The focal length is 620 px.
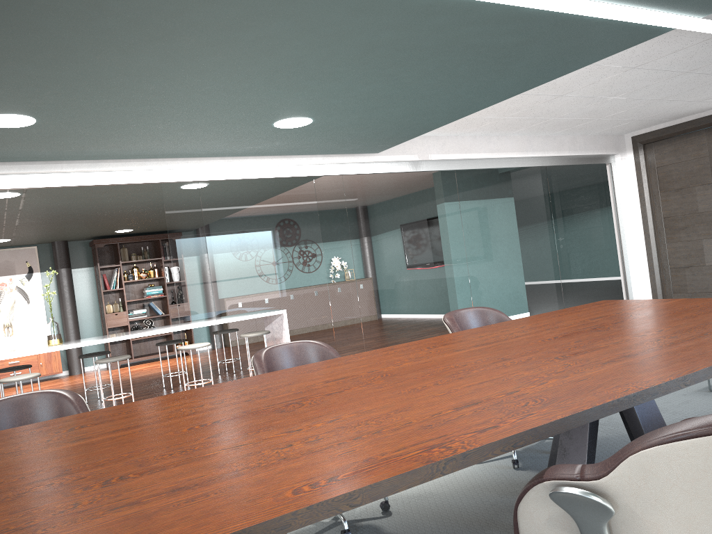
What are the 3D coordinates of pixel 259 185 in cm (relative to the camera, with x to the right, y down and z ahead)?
(-78, -66, 496)

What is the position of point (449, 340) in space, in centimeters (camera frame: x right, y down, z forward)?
(40, 32, 266)

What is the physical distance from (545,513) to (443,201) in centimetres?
483

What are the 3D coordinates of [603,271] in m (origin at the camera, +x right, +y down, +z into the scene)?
(2.82, 0.05, 7.01)

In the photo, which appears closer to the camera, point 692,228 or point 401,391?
point 401,391

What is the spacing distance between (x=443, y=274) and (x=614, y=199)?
8.84 ft

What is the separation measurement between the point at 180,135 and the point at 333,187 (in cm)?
169

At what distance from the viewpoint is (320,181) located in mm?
5246

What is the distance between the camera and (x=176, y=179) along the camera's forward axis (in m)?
4.61

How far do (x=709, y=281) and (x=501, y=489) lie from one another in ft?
16.5

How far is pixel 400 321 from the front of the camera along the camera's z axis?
5566 millimetres

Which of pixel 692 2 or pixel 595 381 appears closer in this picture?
pixel 595 381

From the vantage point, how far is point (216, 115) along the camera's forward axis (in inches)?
139

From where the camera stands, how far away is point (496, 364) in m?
1.97

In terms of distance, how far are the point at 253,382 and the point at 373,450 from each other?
1097mm

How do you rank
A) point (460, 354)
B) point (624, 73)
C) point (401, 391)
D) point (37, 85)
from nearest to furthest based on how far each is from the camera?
point (401, 391) < point (460, 354) < point (37, 85) < point (624, 73)

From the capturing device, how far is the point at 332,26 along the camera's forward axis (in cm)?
245

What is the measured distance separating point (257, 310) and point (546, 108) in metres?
2.96

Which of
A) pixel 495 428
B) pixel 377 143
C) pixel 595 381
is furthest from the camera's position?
pixel 377 143

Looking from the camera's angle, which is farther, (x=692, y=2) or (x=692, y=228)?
(x=692, y=228)

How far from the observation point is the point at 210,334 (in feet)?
15.4

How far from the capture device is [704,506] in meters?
1.03

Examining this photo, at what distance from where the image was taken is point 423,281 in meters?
5.72
